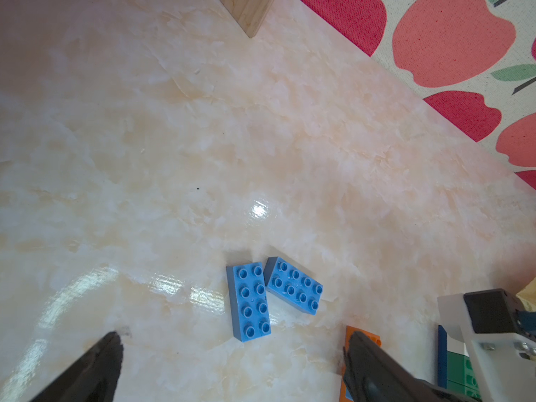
| required jaw opening for the blue lego brick near <251, 326> | 3.5 centimetres |
| the blue lego brick near <251, 326> z-depth | 21.8 centimetres |
